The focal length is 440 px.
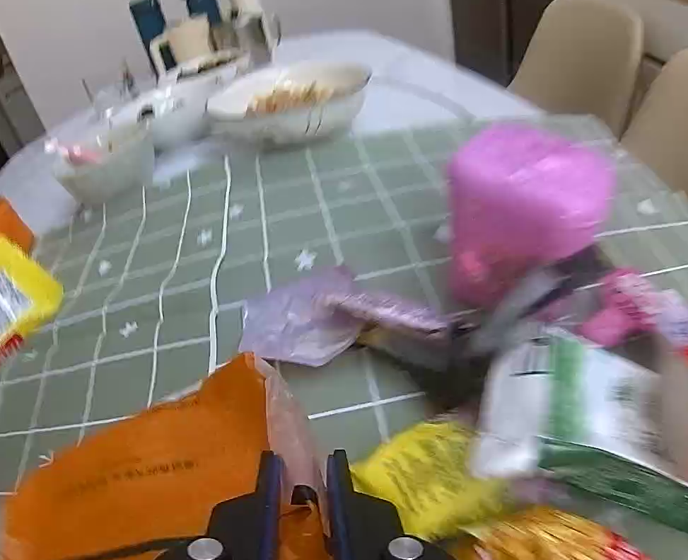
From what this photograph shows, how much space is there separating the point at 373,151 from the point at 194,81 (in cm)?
31.7

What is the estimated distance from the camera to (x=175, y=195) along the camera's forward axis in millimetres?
408

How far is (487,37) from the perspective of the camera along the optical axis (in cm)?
146.1

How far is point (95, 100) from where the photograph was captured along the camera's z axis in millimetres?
750

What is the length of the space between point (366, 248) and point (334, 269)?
0.030m

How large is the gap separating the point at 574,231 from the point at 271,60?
2.510 ft

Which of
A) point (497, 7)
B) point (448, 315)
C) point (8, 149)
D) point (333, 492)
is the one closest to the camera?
point (333, 492)

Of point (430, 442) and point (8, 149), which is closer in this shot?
point (430, 442)

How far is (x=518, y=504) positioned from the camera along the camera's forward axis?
0.149 metres

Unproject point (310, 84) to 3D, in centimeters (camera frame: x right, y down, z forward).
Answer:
(-3.4, -23.5, 48.8)

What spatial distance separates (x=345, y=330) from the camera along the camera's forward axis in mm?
256

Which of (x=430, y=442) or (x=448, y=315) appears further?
(x=448, y=315)

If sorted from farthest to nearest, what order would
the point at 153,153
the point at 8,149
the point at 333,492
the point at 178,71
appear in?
1. the point at 8,149
2. the point at 178,71
3. the point at 153,153
4. the point at 333,492

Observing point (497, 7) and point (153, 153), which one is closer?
point (153, 153)

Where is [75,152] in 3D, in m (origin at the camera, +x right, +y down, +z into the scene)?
(-0.298, -0.160, 0.420)

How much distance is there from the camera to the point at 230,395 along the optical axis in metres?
0.155

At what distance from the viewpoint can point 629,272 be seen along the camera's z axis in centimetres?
26.3

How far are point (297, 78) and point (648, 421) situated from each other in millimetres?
494

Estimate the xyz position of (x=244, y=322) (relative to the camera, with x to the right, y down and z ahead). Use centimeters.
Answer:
(-6.3, 2.6, 27.3)

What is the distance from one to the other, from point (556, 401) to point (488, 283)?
0.298 ft

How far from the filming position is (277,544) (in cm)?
7.6

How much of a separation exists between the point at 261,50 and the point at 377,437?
0.775 metres

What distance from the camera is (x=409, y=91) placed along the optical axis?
21.46 inches
